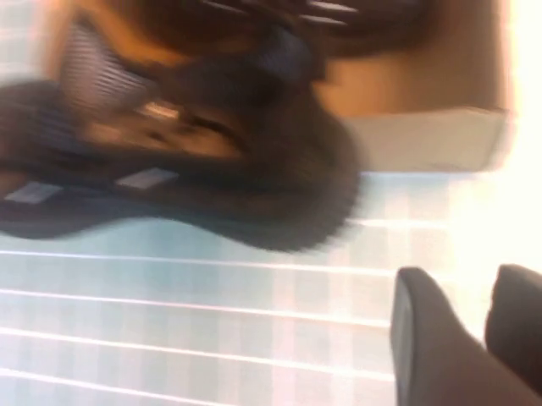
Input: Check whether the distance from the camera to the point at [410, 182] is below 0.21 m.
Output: no
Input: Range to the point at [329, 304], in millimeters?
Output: 430 mm
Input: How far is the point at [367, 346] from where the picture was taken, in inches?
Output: 16 in
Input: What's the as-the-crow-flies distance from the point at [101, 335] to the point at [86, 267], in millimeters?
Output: 69 mm
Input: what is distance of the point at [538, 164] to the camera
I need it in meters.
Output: 0.40 m
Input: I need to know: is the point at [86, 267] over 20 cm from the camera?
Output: yes
